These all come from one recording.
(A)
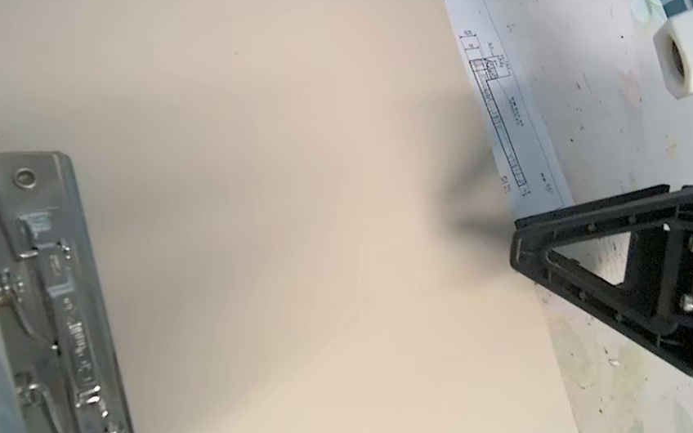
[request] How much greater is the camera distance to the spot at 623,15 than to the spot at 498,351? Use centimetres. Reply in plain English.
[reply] About 20.8 cm further away.
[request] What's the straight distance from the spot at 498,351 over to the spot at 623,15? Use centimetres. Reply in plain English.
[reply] Straight line: 35.3 cm.
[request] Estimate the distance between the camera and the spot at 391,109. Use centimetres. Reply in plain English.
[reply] About 25.2 cm from the camera.
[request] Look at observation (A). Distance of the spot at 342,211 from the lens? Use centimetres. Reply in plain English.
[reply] The depth is 22.1 cm.
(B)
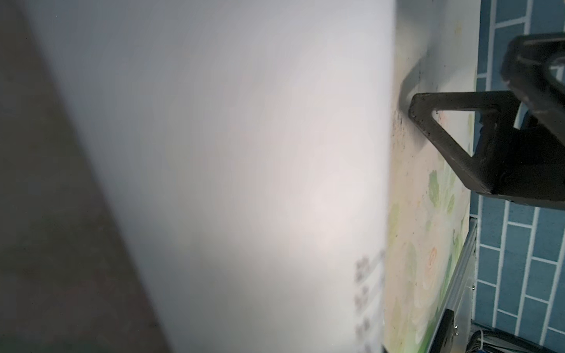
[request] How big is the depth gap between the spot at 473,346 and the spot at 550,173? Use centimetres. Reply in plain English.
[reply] 44.7 cm.
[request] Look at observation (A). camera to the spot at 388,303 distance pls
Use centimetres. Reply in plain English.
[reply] 22.2 cm from the camera.
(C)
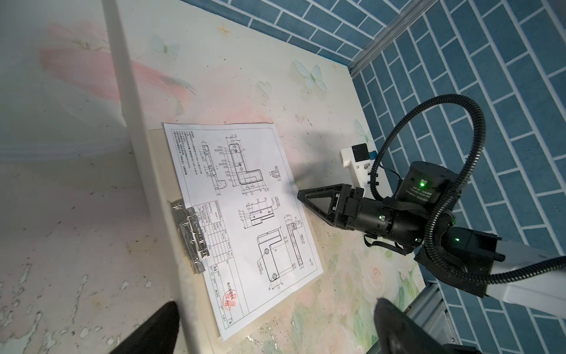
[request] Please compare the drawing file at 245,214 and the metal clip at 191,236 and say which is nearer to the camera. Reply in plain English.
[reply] The metal clip is closer.
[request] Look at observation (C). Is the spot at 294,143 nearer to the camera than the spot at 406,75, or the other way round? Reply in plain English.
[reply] Looks like the spot at 294,143.
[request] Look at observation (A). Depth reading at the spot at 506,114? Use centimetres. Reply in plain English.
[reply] 31.1 cm from the camera.
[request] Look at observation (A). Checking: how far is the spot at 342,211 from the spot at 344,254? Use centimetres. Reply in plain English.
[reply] The distance is about 1.7 cm.
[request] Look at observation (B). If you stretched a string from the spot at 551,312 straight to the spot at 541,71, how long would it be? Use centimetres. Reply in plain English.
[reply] Looks like 62.3 cm.
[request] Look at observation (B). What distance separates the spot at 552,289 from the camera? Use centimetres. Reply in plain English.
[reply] I'd say 43.8 cm.
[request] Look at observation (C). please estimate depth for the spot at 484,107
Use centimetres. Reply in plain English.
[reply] It's roughly 48.3 cm from the lens.
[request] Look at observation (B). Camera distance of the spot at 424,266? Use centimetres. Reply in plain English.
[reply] I'd say 25.5 cm.
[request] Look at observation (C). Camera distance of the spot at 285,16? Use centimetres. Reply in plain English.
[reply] It's 50.5 cm away.
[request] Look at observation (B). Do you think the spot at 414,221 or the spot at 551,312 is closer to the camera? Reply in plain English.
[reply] It's the spot at 414,221.
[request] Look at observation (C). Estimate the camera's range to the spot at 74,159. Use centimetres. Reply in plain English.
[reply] 22.8 cm.
